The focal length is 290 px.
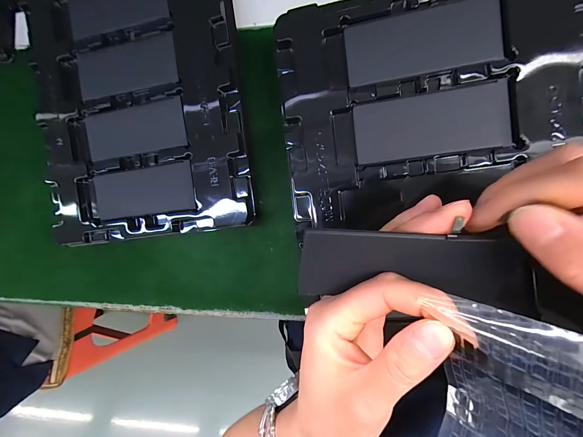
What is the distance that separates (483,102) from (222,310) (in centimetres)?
30.4

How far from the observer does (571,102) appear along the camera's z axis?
0.198 metres

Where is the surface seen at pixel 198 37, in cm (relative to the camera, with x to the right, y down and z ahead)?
(-8.6, -16.9, 27.1)

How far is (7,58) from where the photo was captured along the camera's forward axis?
0.327 meters

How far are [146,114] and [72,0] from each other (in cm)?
14.3

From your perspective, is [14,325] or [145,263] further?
[14,325]

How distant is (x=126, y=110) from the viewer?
11.56 inches

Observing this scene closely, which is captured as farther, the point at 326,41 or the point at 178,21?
the point at 178,21

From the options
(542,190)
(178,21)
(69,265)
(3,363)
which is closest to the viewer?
(542,190)

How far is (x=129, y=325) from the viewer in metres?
1.106

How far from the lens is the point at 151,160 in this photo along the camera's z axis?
0.296 m

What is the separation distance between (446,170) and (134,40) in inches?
12.30

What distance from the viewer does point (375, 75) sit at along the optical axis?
22.9cm

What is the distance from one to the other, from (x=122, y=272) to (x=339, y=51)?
0.329 metres

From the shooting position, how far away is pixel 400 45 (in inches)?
8.88

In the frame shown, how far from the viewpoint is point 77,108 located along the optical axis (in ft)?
0.991

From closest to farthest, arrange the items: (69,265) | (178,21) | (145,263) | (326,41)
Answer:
(326,41) < (178,21) < (145,263) < (69,265)

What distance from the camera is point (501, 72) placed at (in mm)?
206

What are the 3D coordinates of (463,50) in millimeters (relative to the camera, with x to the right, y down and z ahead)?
(128, -125, 216)

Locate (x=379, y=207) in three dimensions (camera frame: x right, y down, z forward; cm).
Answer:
(7.0, -0.8, 23.2)

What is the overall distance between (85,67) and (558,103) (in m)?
0.413

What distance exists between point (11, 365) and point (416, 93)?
0.837m

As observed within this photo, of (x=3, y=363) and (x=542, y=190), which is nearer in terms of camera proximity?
(x=542, y=190)
